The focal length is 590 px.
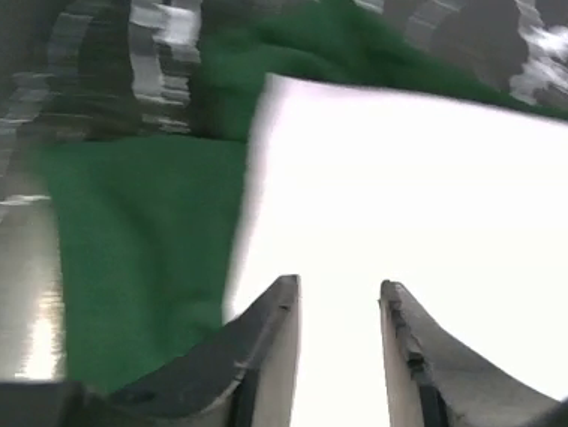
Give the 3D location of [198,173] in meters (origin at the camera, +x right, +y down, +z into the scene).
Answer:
(-0.035, -0.017, 0.246)

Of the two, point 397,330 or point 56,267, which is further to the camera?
point 56,267

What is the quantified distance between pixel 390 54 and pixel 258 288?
0.378 ft

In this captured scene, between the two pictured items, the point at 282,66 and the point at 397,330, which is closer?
the point at 397,330

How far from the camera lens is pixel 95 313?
0.252 meters

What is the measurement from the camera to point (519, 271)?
0.216 m

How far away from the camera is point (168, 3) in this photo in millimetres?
243

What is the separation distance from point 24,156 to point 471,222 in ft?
0.581

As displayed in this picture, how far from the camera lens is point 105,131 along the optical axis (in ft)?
0.806

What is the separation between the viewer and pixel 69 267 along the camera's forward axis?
9.81 inches

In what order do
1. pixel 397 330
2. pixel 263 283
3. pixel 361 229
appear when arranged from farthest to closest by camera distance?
pixel 263 283 > pixel 361 229 > pixel 397 330

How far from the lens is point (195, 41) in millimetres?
245

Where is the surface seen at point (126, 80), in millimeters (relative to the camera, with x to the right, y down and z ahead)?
(-63, -54, 244)

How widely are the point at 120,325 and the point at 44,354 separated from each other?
0.106 ft

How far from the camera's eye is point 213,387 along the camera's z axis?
8.0cm

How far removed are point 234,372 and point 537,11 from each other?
0.778 ft

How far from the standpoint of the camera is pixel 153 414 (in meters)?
0.069

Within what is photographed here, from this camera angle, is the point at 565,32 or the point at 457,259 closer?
the point at 457,259

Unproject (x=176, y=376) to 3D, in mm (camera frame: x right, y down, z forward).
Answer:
(-15, 23, 85)

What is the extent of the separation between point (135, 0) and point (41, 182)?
82mm

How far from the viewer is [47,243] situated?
248 mm

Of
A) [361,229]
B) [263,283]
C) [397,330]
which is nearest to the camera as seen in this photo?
[397,330]

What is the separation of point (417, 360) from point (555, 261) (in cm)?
15.0
